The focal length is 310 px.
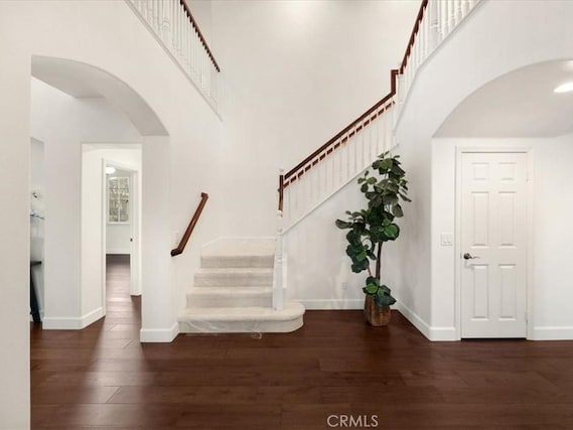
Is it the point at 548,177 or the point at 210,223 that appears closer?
the point at 548,177

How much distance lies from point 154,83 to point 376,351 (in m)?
3.52

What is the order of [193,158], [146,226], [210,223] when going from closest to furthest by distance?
[146,226], [193,158], [210,223]

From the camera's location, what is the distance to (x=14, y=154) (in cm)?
168

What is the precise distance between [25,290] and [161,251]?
5.70 feet

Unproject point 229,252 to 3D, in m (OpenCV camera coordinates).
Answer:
(-0.87, 0.57, 4.79)

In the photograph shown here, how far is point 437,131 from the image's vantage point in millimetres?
3390

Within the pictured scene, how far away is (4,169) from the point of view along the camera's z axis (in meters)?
1.62

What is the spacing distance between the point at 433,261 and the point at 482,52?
2.10 meters

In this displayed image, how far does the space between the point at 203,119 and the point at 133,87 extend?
2.06 m

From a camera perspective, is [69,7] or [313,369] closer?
[69,7]

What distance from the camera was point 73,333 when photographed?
376 centimetres

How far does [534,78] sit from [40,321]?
5.84 meters

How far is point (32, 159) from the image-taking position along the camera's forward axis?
4.18 metres

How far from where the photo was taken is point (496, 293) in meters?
3.57

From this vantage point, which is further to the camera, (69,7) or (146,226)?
(146,226)

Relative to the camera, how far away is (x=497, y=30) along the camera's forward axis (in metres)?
2.39

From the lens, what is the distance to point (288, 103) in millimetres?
6023

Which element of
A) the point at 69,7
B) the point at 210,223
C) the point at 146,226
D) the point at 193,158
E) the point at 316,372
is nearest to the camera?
the point at 69,7

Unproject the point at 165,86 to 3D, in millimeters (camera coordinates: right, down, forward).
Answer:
(-1306, -1395, 3426)

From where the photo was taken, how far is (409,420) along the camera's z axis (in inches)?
84.3

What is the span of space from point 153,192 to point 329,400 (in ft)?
8.73

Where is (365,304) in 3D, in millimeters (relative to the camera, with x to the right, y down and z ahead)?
(1056, 1202, 4208)
